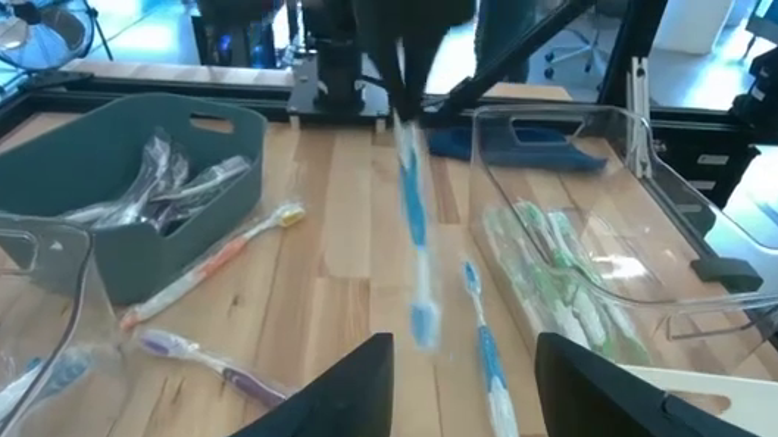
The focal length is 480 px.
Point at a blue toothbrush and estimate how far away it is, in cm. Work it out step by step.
Location: (424, 309)
Opposite edges: (409, 124), (427, 347)
Apparent span = sqrt((427 - 409)**2 + (347 - 124)**2) = 224 px
Real span ~ 15.8 cm
Distance = focal length * real span / apparent span = 480 * 15.8 / 224 = 33.9 cm
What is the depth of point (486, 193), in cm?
51.5
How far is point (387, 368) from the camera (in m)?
0.088
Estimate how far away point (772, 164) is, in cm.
277.2
